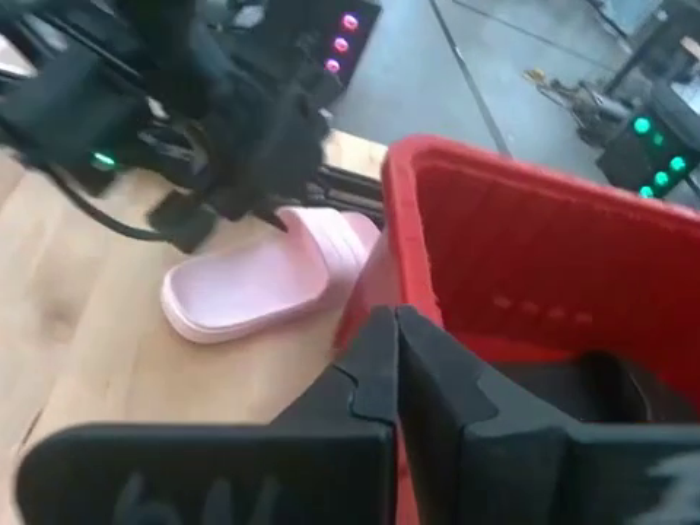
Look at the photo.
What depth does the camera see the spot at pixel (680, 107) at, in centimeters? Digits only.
315.4
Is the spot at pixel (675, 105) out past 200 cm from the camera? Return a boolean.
true
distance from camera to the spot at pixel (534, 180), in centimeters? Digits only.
37.3
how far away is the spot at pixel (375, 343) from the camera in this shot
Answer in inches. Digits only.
3.4
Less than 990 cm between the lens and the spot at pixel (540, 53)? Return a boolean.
true
